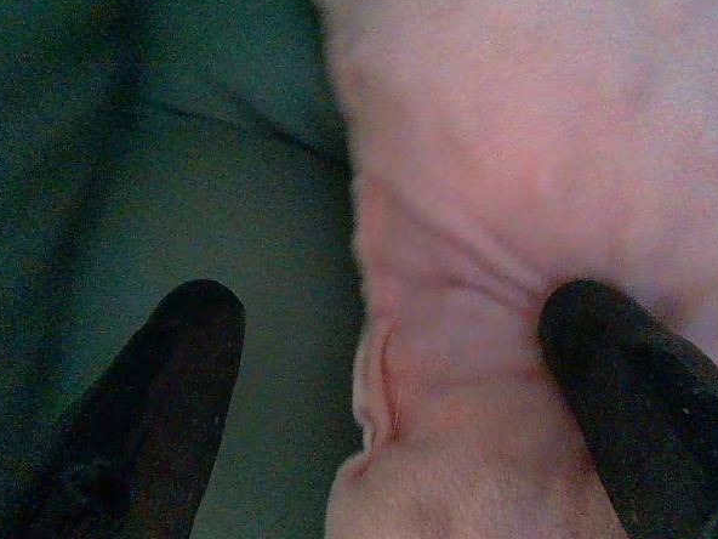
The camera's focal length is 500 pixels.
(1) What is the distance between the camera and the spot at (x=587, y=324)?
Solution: The camera is separated from the spot at (x=587, y=324) by 3.5 inches.
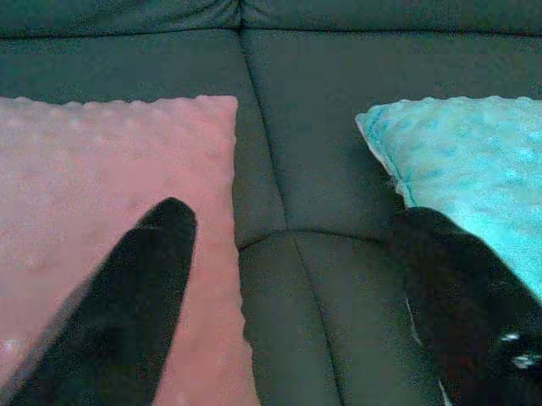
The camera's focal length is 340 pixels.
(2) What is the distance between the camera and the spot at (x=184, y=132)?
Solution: The camera is separated from the spot at (x=184, y=132) by 8.4 inches.
